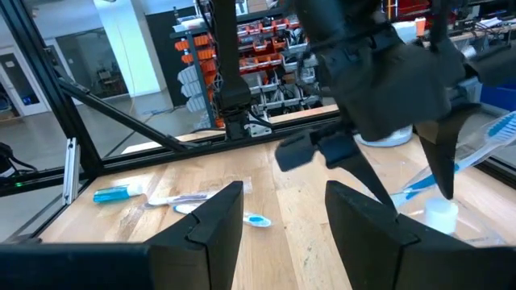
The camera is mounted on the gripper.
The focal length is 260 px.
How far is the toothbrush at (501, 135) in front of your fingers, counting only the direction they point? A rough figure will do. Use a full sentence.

Depth-wise, along the approach, the toothbrush at (501, 135) lies in front of the fingers by 8 centimetres.

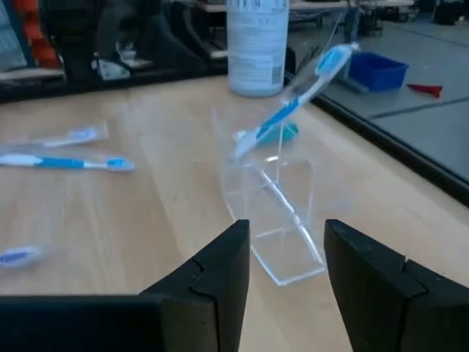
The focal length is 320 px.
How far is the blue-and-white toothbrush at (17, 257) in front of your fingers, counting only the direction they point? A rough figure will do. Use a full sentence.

Depth-wise, along the approach, the blue-and-white toothbrush at (17, 257) lies in front of the fingers by 12 centimetres.

